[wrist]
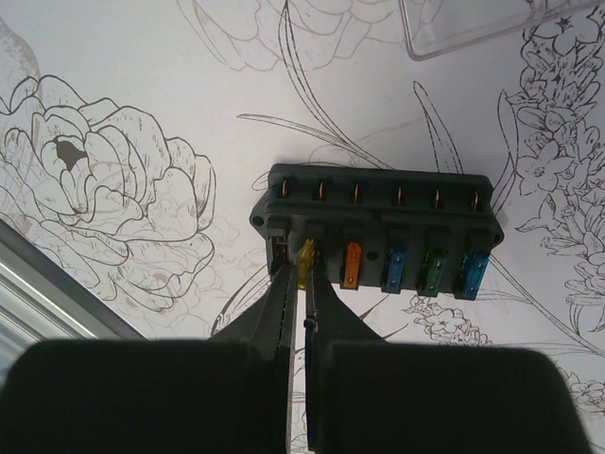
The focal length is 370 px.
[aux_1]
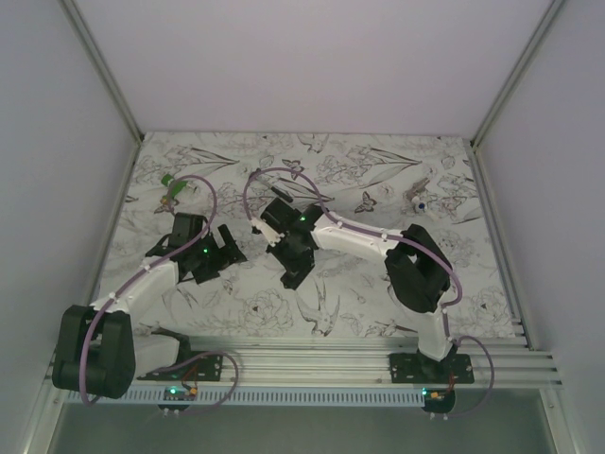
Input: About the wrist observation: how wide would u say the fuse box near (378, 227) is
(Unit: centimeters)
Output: 4.9 cm
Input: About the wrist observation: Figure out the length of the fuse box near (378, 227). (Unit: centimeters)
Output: 10.7 cm
